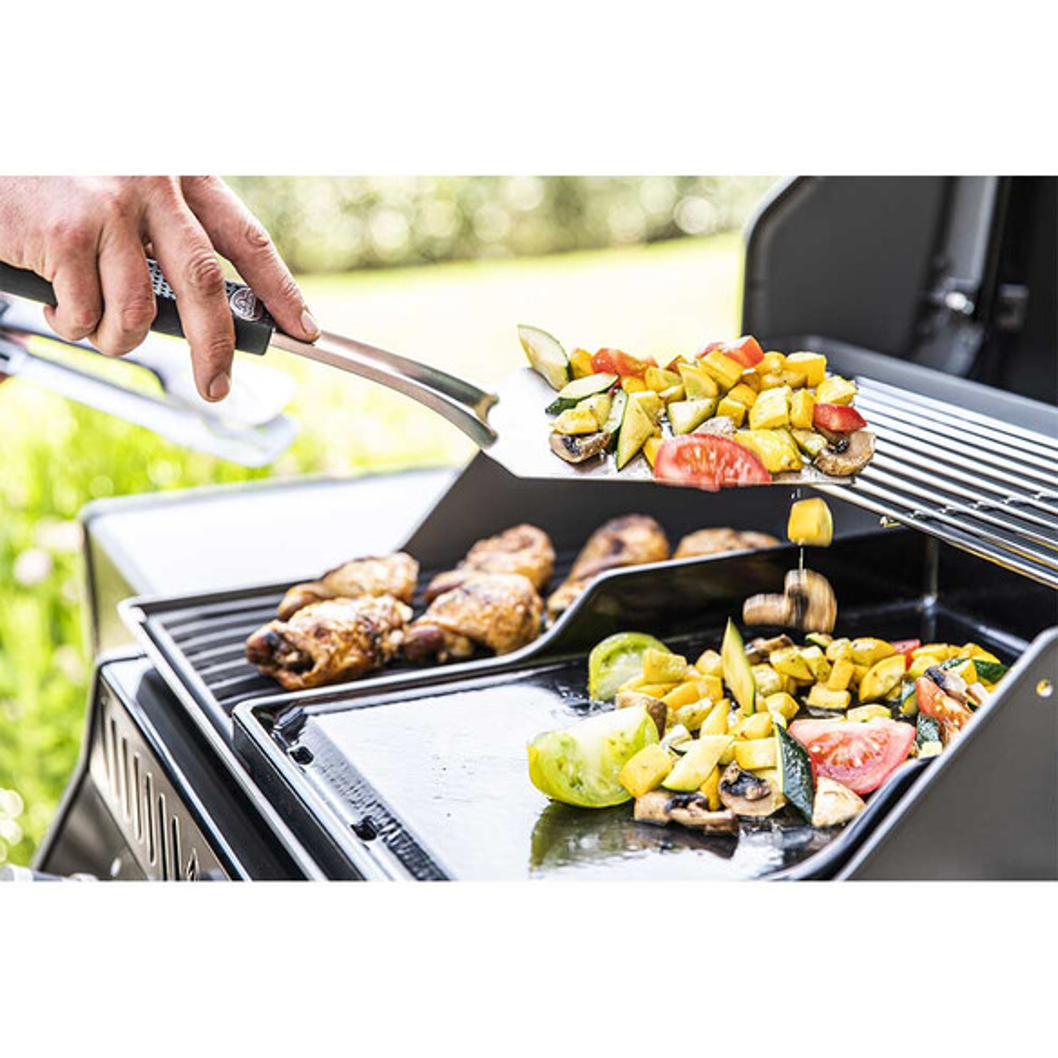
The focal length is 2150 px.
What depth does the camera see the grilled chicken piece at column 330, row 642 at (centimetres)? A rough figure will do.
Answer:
118
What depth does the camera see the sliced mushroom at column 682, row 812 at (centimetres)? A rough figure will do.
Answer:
100
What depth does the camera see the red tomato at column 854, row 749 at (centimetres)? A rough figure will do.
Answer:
104
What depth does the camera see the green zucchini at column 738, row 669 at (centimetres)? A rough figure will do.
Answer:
111
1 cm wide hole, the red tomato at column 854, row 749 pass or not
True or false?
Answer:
False.
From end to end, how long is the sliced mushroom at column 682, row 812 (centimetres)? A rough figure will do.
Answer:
5
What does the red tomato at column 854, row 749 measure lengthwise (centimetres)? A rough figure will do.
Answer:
6
